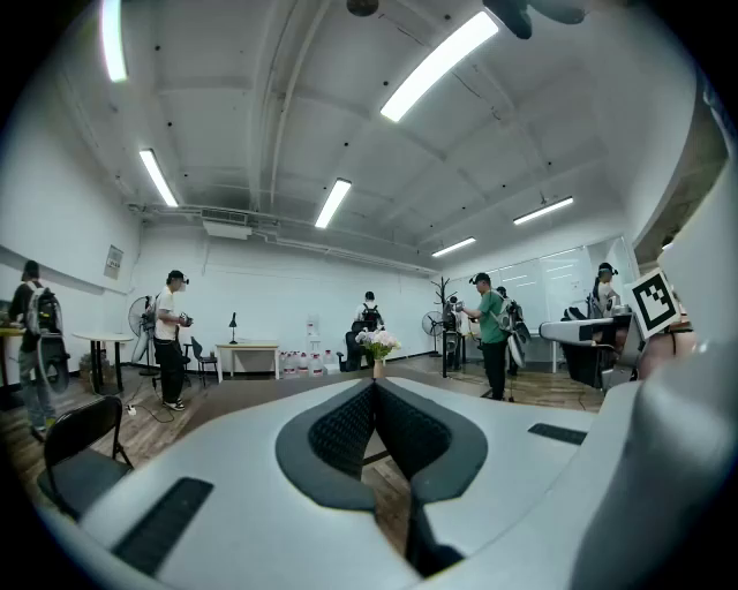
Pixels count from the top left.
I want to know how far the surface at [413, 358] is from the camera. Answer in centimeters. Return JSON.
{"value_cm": 454.3}
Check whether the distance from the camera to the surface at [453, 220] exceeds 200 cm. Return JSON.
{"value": true}
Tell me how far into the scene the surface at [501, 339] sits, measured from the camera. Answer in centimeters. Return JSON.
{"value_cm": 166.1}
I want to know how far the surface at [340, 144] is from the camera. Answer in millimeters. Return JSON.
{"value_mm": 2089}
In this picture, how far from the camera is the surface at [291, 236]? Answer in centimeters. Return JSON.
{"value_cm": 355.0}
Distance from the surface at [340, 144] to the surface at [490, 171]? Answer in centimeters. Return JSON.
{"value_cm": 274.5}
